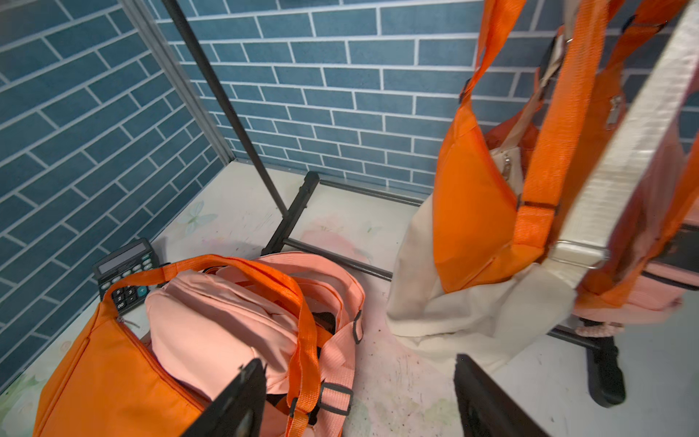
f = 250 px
Only counting the approach direction, the pink bag at (x=217, y=326) is forward of the fingertip plane by 15.7 cm.
Going by the hand-eye camera, the hand must shift toward the strap at (x=561, y=129) up.
The gripper's remaining advance to be level with the strap at (x=561, y=129) is 13.0 cm.
The distance between the camera and the orange zip at (x=132, y=337) comes out to 32.5 cm.
Measured left/right from the fingertips, the pink bag at (x=217, y=326) sits 17.1 cm to the left.
For alignment with the orange zip at (x=132, y=337), the direction of travel is left.
